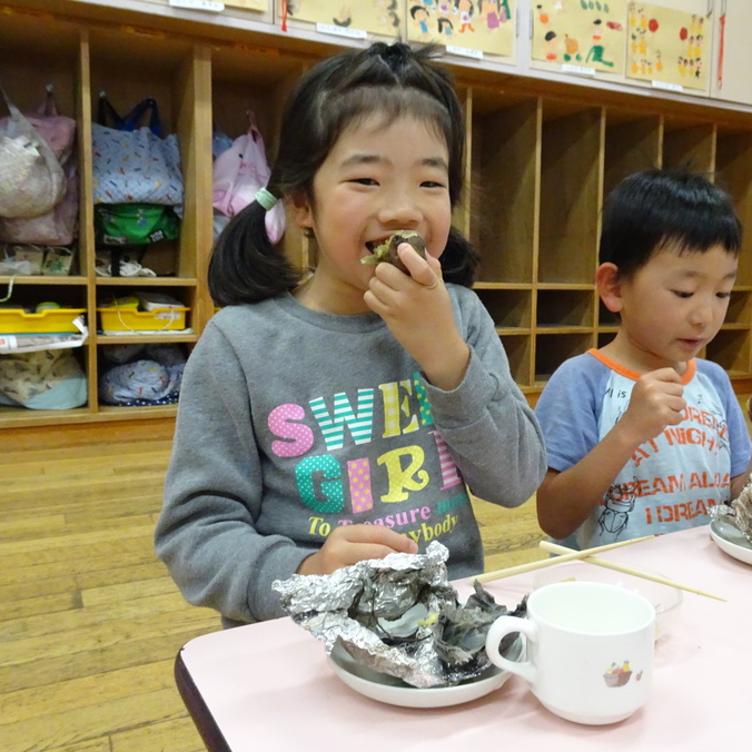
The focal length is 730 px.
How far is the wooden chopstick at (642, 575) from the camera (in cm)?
58.8
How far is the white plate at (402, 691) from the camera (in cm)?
41.7
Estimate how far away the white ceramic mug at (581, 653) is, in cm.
40.0
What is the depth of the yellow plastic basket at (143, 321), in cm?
275.2
